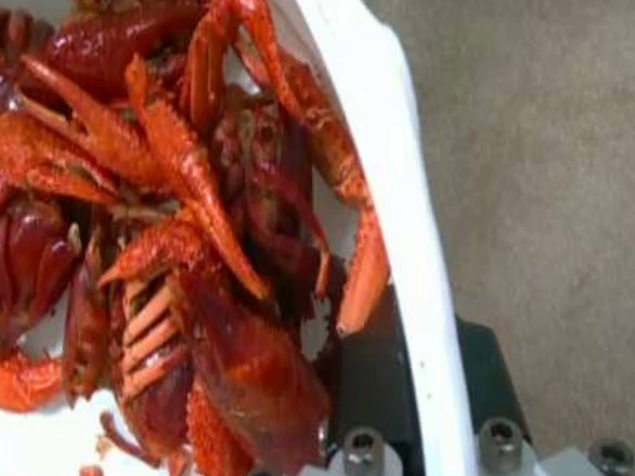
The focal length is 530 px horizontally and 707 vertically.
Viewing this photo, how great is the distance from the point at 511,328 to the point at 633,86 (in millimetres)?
265

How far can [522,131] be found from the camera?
0.657 metres

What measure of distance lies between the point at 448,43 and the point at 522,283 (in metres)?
0.253

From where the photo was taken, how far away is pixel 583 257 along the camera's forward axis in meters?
0.639

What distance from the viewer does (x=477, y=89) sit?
0.675 meters

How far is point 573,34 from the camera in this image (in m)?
0.625

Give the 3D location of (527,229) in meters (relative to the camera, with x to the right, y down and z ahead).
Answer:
(0.272, -0.008, 0.664)

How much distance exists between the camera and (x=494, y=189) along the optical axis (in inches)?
26.63

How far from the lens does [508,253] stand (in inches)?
26.61

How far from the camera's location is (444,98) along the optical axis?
2.272 feet

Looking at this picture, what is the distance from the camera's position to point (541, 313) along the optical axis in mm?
664

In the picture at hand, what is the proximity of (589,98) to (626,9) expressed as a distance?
0.278 ft

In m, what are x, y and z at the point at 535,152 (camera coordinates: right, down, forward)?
(0.276, -0.081, 0.653)

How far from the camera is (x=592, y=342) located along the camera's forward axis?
2.106 ft

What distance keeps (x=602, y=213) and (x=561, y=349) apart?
0.458 ft

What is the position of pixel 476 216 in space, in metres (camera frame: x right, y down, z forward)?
(0.212, -0.021, 0.689)

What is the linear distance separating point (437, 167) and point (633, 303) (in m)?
0.276
